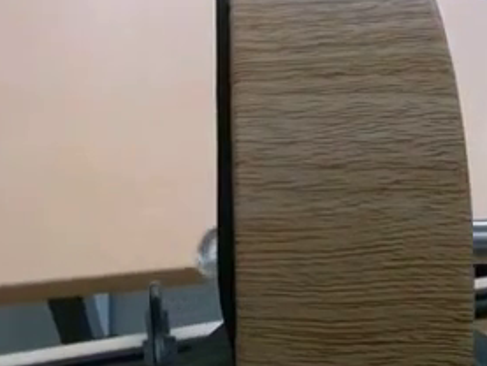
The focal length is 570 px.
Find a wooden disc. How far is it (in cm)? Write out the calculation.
Pixel: (354, 270)
Edge pixels: (235, 239), (470, 233)
Apparent size = √((470 − 235)² + (239 − 233)²) = 235 px
Actual size ≈ 3.3 cm
Distance = focal length × actual size ÷ apparent size = 570 × 3.3 ÷ 235 = 8.0 cm
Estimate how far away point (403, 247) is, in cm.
8.0
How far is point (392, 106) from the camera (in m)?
0.083
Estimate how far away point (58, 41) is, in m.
0.821
